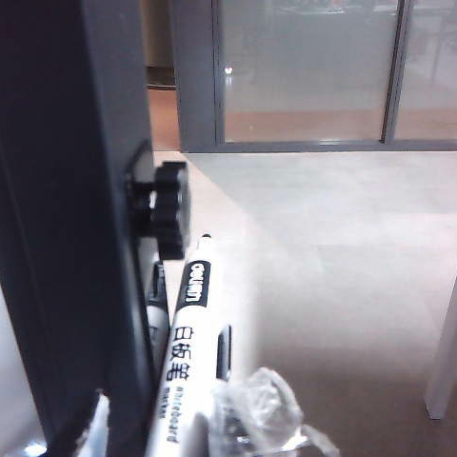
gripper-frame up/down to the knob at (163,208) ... 4 centimeters up.
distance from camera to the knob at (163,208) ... 9 centimeters.
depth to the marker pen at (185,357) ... 11 centimeters.
